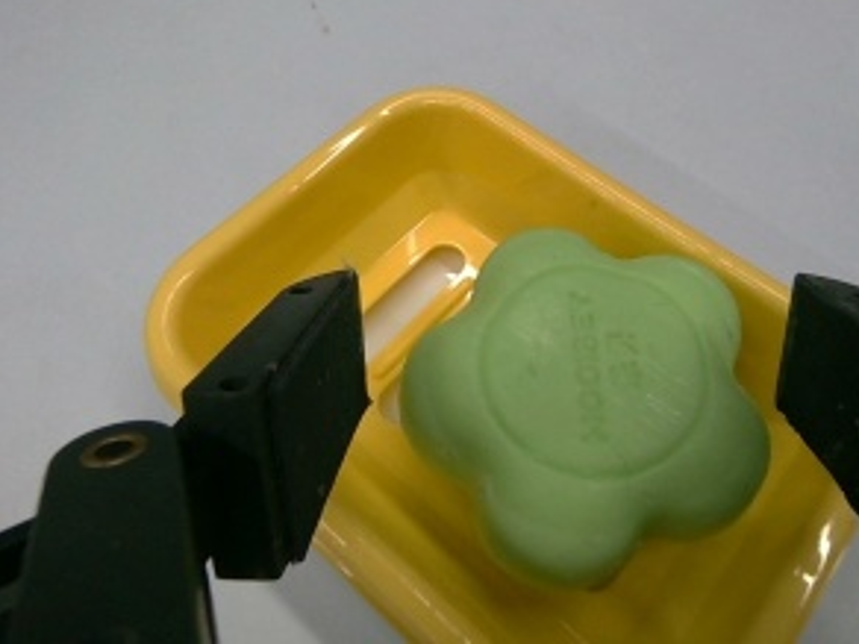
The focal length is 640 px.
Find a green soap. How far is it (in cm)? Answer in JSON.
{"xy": [586, 404], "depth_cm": 10.3}
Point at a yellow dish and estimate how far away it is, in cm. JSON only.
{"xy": [260, 254], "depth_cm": 13.6}
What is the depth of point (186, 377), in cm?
11.4
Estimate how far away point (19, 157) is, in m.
0.185
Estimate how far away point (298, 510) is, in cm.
7.2
